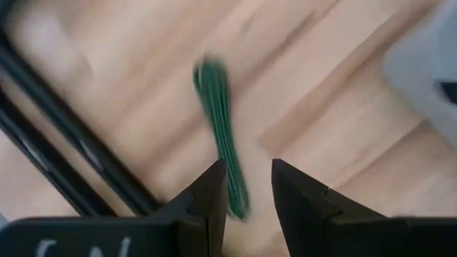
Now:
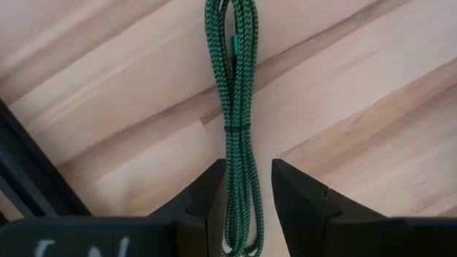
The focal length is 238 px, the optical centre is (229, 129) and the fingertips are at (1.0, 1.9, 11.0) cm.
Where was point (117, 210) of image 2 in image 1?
[170, 193]
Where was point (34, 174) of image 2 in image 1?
[122, 175]
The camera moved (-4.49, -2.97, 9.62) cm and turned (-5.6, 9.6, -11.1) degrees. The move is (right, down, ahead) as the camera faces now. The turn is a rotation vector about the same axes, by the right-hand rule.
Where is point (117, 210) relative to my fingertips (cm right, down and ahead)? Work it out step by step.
Match in image 1: (170, 193)
Lens distortion: small
Corrected for the turn = (170, 193) rotated by (5.6, -9.6, 11.1) degrees = (118, 155)
Parallax in y = 155 - 210 = -55 px
Pixels from centre = 155 - 129 = 26 px
Depth = (focal length · move down - pixels from centre · move ahead) / parallax = (238 · (-2.97) - 26 · 9.62) / (-55) = (-706.86 - 250.12) / (-55) = -956.98 / (-55) = 17.4 cm
Right of the camera = (x - centre x) · depth / focal length = (117 - 229) · 17.4 / 238 = -8.2 cm
Down from the camera = (y - centre y) · depth / focal length = (210 - 129) · 17.4 / 238 = 5.9 cm
Offset = (right, down, depth) - fingertips = (-8.2, 5.9, 17.4) - (1.0, 1.9, 11.0) = (-9.2, 4.0, 6.4) cm
Is that point where the fingertips would close? no
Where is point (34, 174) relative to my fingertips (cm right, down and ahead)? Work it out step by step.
Match in image 1: (122, 175)
Lens distortion: small
Corrected for the turn = (122, 175) rotated by (5.6, -9.6, 11.1) degrees = (66, 127)
Parallax in y = 127 - 174 = -47 px
Pixels from centre = 127 - 129 = -2 px
Depth = (focal length · move down - pixels from centre · move ahead) / parallax = (238 · (-2.97) - (-2) · 9.62) / (-47) = (-706.86 - (-19.24)) / (-47) = -687.62 / (-47) = 14.6 cm
Right of the camera = (x - centre x) · depth / focal length = (34 - 229) · 14.6 / 238 = -12.0 cm
Down from the camera = (y - centre y) · depth / focal length = (174 - 129) · 14.6 / 238 = 2.8 cm
Offset = (right, down, depth) - fingertips = (-12.0, 2.8, 14.6) - (1.0, 1.9, 11.0) = (-13.0, 0.9, 3.6) cm
Is that point where the fingertips would close? no
